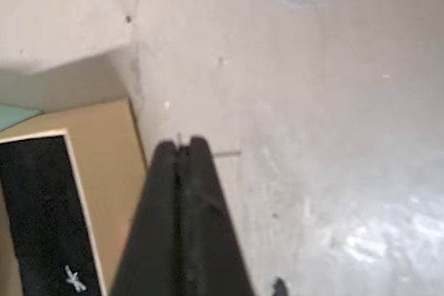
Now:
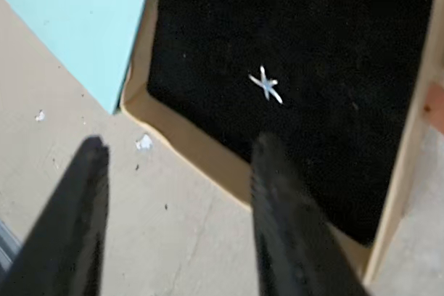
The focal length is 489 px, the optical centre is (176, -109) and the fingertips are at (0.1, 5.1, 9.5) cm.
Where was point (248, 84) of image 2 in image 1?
[67, 286]
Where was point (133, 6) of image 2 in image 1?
out of view
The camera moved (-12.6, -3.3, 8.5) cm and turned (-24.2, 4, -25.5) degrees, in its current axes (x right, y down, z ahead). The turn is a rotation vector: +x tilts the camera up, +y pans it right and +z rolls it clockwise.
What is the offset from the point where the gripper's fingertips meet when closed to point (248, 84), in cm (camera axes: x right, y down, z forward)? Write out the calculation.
Match in image 1: (67, 286)
Lens distortion: small
With the camera's turn undone = (67, 286) rotated by (24.2, -4, 25.5) degrees = (-40, -43)
Parallax in x = -40 - 248 = -288 px
Pixels from centre = -40 - 176 = -216 px
Depth = (focal length × move right - pixels from centre × move ahead) / parallax = (489 × (-12.6) - (-216) × 8.5) / (-288) = (-6161.4 - (-1836)) / (-288) = -4325.4 / (-288) = 15.0 cm
Right of the camera ≈ 2.2 cm
Down from the camera ≈ 5.5 cm
From the fingertips = (right, down, depth) - fingertips = (2.2, 5.5, 15.0) - (0.1, 5.1, 9.5) = (2.1, 0.4, 5.5) cm
If I closed now, would that point be between the fingertips? no
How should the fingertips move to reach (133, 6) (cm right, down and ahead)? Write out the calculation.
Match in image 1: out of view, so can't triangulate
Depth by eye ≈ 16.6 cm
Right of the camera ≈ -1.5 cm
Down from the camera ≈ 3.7 cm
From the fingertips = (right, down, depth) - fingertips = (-1.5, 3.7, 16.6) - (0.1, 5.1, 9.5) = (-1.6, -1.4, 7.1) cm
If I closed now, would that point be between the fingertips? no
